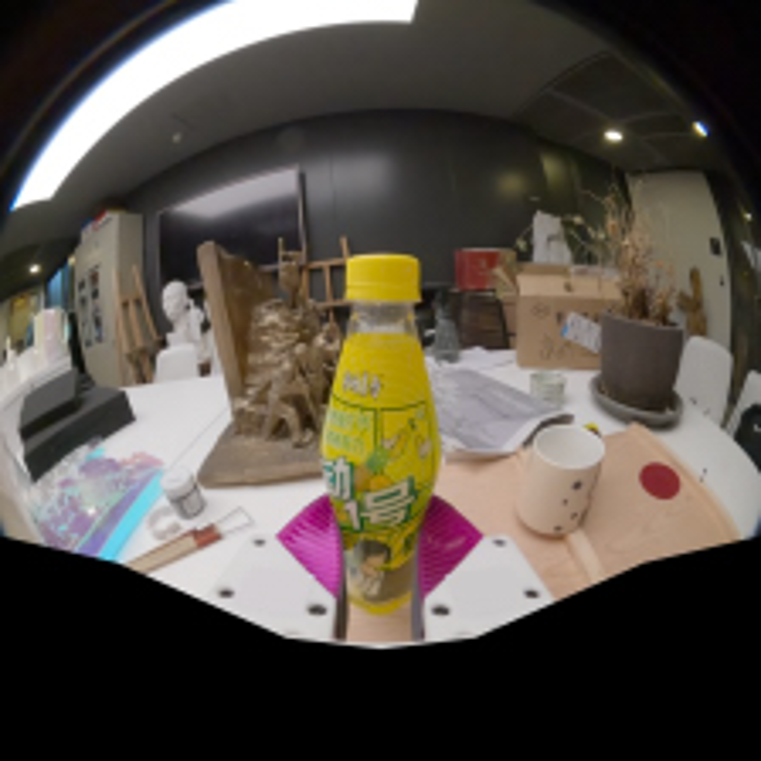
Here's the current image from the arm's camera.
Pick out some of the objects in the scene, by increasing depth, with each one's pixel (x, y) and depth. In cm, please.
- wooden handled clay tool: [579, 545], 22.1 cm
- wooden handled clay tool: [188, 541], 27.9 cm
- white speckled mug: [565, 460], 29.2 cm
- small white jar: [178, 487], 31.9 cm
- brown relief sculpture: [280, 358], 53.8 cm
- cardboard box: [545, 300], 71.5 cm
- red box: [473, 266], 186.7 cm
- white plaster bust: [178, 307], 194.8 cm

